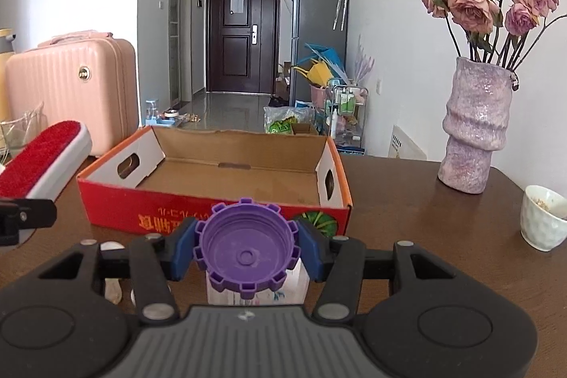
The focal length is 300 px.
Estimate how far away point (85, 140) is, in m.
0.209
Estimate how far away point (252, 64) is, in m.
4.588
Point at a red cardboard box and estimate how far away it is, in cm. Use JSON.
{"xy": [165, 176], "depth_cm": 49.7}
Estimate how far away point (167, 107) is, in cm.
353.4
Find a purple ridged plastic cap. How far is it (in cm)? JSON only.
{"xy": [245, 248], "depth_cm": 13.6}
